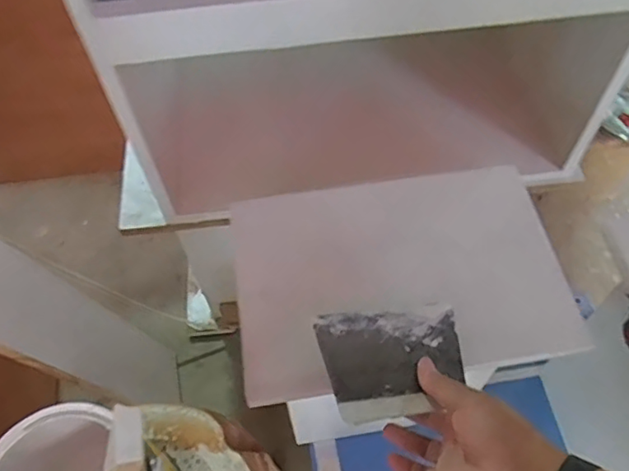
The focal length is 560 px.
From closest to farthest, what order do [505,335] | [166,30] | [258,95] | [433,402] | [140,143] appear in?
1. [433,402]
2. [505,335]
3. [166,30]
4. [140,143]
5. [258,95]

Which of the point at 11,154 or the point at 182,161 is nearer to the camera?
the point at 182,161

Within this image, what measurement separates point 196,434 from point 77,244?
828 millimetres

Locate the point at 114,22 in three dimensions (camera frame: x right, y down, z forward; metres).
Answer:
(-0.206, -0.218, 0.573)

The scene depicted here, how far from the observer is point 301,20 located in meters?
0.610

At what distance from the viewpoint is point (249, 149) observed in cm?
102.8

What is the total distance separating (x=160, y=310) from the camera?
128.3 cm

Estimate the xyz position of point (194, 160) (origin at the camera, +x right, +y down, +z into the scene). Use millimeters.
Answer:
(-219, -136, 1021)

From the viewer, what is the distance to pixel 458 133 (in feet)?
3.129

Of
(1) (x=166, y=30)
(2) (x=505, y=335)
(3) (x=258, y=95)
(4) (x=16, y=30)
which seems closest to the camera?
(2) (x=505, y=335)

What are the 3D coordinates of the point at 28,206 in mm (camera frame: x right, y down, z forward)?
(-759, -78, 1482)

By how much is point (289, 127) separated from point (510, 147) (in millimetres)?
387

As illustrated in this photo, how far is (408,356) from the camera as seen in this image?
480 millimetres

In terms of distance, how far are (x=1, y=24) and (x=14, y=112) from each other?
24.7cm

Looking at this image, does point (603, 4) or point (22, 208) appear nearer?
point (603, 4)

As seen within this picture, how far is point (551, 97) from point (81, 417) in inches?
31.17

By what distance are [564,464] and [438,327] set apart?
0.148 meters

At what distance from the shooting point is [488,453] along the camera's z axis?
402 mm

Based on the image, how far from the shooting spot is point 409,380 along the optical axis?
1.540 feet

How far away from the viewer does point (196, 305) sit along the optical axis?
1.285 metres

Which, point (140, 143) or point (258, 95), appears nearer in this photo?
point (140, 143)

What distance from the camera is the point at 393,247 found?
0.610 metres

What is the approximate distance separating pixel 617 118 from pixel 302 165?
808 mm
